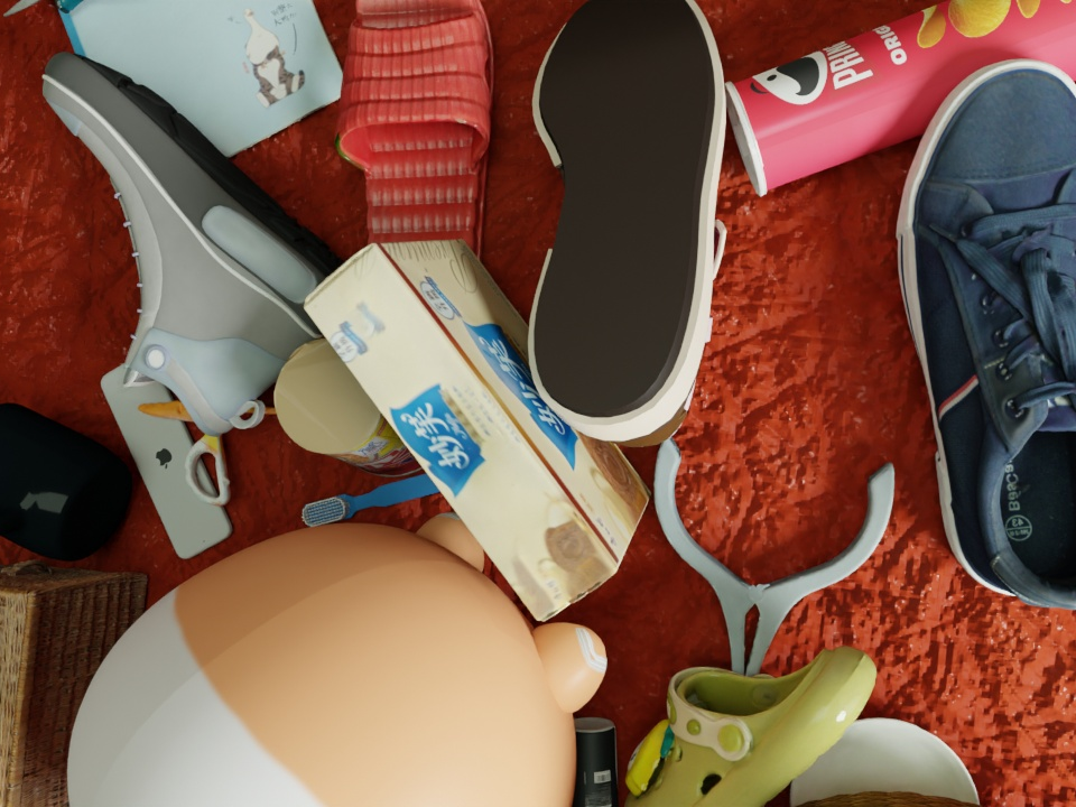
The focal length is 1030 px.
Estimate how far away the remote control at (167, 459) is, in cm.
72.8
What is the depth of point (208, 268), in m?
0.636
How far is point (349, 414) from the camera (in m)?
0.590
